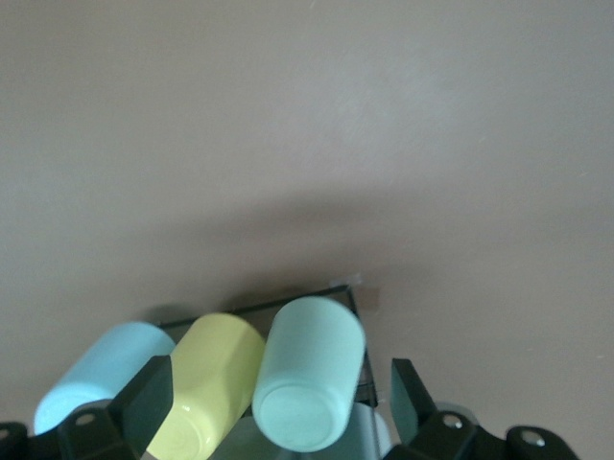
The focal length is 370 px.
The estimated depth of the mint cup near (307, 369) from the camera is 21.4 centimeters.
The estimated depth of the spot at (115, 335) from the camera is 29.0 centimeters.
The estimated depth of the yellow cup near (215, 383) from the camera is 23.6 centimeters.
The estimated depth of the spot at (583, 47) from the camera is 31.3 centimeters.
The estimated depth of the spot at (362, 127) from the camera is 33.6 centimeters.
